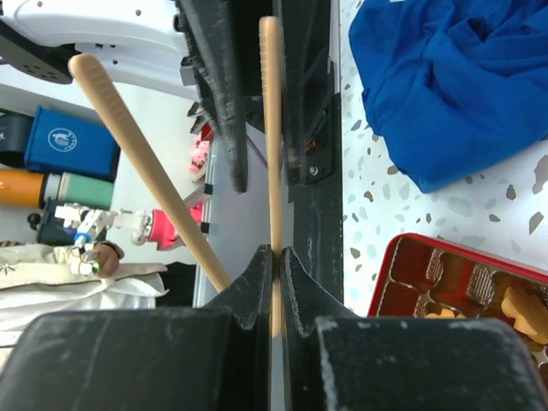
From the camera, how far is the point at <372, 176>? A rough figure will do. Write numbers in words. forty-two centimetres
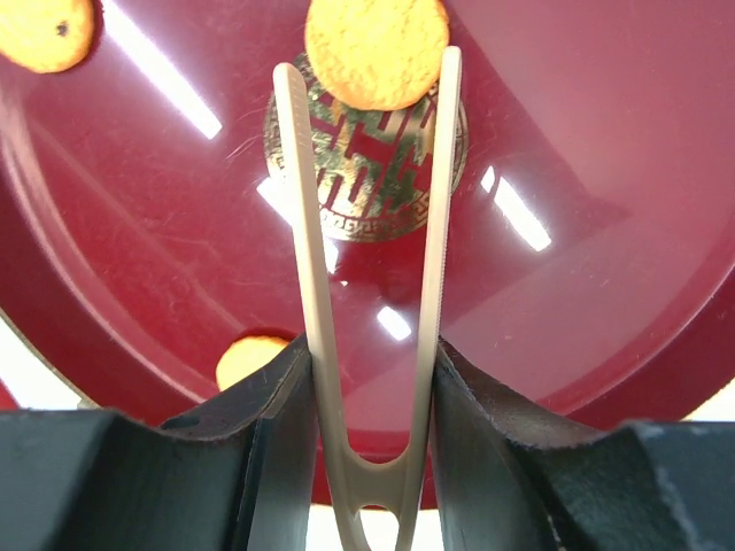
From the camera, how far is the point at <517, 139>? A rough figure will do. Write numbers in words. fifteen centimetres
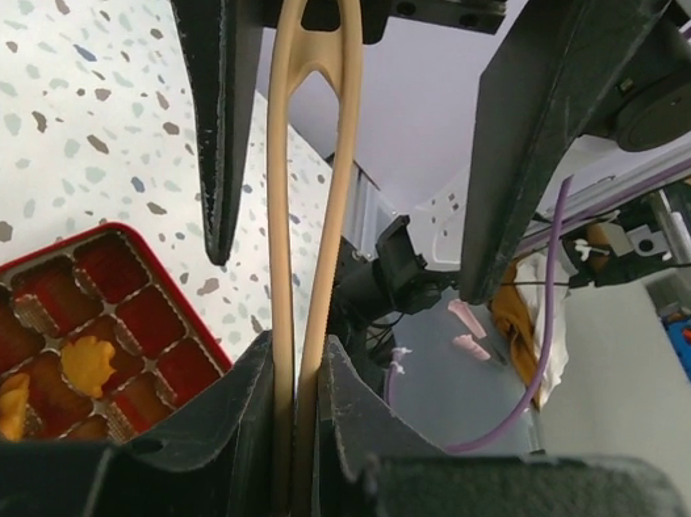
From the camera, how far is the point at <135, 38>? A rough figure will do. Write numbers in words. fifty-three centimetres
